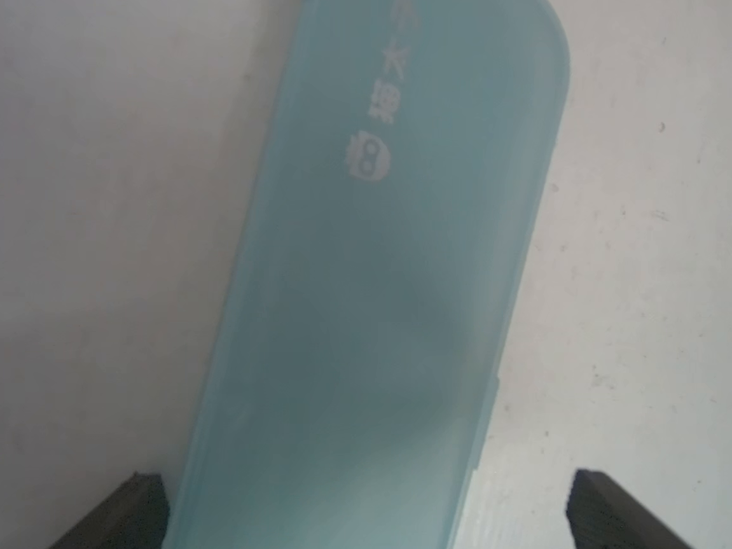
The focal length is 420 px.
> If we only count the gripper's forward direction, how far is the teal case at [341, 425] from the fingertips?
Projected onto the approach axis, the distance from the fingertips to the teal case at [341, 425] comes to 1.7 cm.
